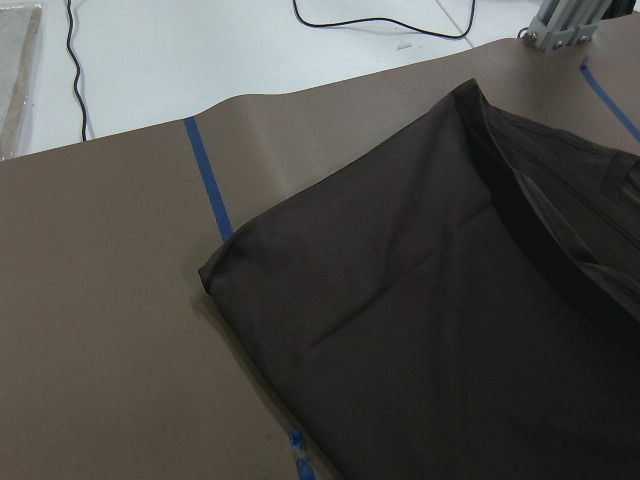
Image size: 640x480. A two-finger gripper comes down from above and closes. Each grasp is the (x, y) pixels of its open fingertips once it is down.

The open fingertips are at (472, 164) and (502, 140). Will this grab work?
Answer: Yes

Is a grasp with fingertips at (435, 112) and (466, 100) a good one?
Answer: No

